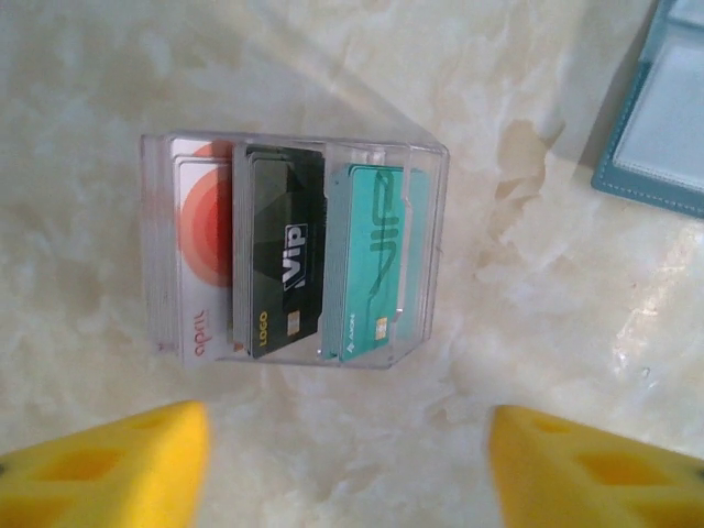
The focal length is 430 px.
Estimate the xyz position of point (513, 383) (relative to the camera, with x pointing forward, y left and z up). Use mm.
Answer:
(238, -93, -64)

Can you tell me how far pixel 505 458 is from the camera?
0.284 feet

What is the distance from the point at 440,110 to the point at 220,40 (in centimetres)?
12.3

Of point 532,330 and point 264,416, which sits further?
point 264,416

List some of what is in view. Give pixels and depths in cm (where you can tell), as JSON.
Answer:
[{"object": "small clear box", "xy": [292, 248]}, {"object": "red circle", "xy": [204, 259], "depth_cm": 17.9}, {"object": "teal card", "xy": [374, 259], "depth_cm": 19.5}]

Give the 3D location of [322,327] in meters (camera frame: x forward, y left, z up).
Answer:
(0.197, 0.010, -0.027)

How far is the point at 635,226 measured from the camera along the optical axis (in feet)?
0.69

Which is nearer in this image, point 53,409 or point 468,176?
point 468,176

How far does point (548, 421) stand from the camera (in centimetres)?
8.3

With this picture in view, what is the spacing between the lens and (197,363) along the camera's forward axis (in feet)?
0.61

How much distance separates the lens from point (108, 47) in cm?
24.3

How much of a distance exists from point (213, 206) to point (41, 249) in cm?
17.7

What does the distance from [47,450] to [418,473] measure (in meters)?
0.23

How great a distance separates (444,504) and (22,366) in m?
0.30

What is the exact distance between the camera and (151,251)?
0.17 meters

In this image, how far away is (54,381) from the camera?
0.30 meters

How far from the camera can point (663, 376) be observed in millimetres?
222
